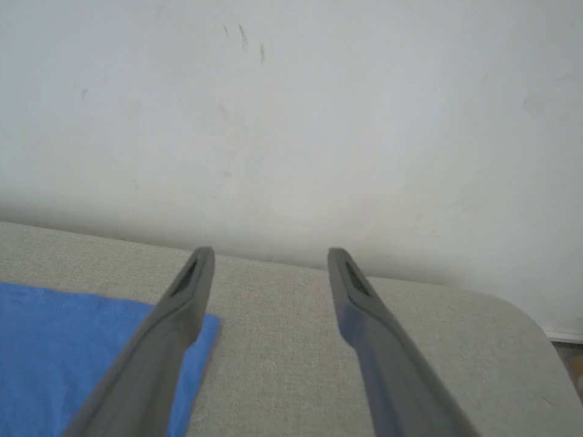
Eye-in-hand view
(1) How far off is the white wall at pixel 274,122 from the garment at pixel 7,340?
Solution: 12.6in.
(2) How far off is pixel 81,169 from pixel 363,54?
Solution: 14.6in.
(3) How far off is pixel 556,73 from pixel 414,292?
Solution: 10.4in.
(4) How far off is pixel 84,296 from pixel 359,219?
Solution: 13.7in.
